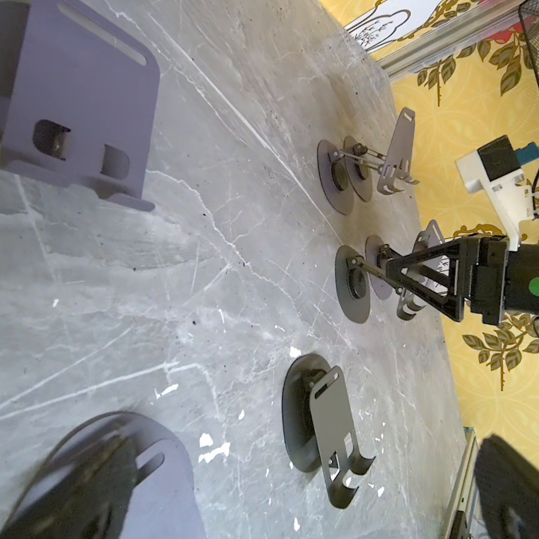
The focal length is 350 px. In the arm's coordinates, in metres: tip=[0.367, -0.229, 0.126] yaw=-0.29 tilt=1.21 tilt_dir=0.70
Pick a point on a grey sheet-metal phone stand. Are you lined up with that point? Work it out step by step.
Grey sheet-metal phone stand: pixel (316, 400)
Going straight down, the gripper lands at: (86, 447)
Gap right in the picture: about 0.153 m
Gap up in the picture: about 0.025 m
Picture right, in the arm's axes = (cos(yaw), sin(yaw)) = (cos(-0.29), sin(-0.29)) = (0.958, -0.286)
Picture up, in the arm's axes = (-sin(yaw), cos(yaw)) = (0.286, 0.958)
Move = gap right * picture right + gap up * picture up = 0.153 * (0.958, -0.286) + 0.025 * (0.286, 0.958) = (0.154, -0.020) m
Goal = tip + move = (0.367, -0.229) + (0.154, -0.020) = (0.521, -0.249) m
Length of the move = sqrt(0.154^2 + (-0.020)^2) = 0.155 m
Lined up (within 0.02 m)? 0.155 >= 0.02, so no
